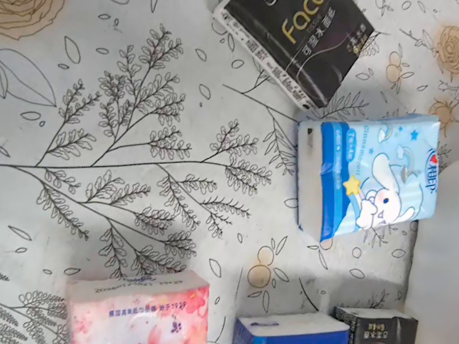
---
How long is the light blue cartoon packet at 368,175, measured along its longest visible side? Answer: 7.3 centimetres
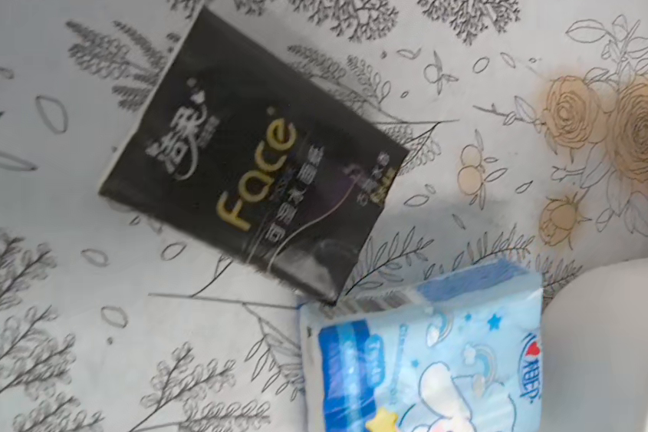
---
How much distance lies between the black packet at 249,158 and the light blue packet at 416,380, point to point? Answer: 7.2 centimetres
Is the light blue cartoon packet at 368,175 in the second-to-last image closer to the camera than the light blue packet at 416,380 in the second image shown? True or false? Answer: false
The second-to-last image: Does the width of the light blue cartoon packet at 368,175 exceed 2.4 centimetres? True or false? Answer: true
